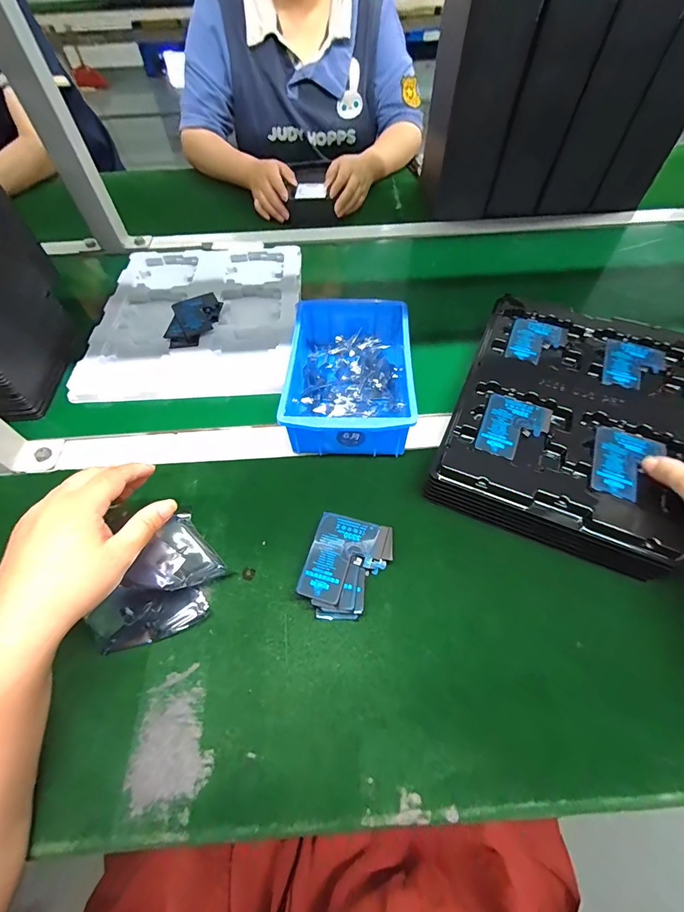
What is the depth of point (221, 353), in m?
0.526
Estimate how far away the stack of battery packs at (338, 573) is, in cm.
32.6
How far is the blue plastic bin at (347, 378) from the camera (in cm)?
42.7
